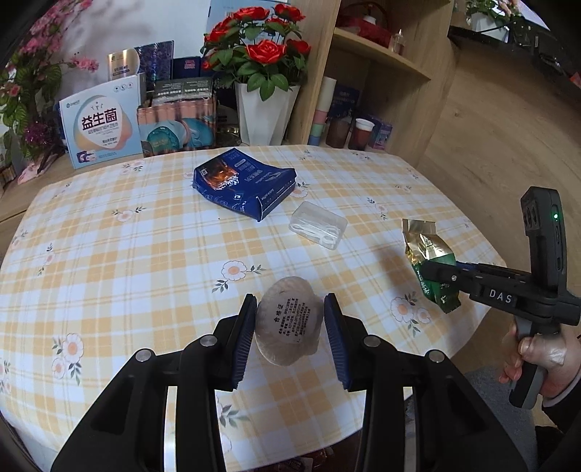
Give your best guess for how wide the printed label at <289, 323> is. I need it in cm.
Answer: ~1.9cm
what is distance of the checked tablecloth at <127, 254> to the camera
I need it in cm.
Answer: ~24.9cm
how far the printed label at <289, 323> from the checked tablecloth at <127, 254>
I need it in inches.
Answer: ~10.3in
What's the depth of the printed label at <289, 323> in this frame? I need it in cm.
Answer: ~11.4cm
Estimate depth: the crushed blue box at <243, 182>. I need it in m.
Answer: ~0.380m
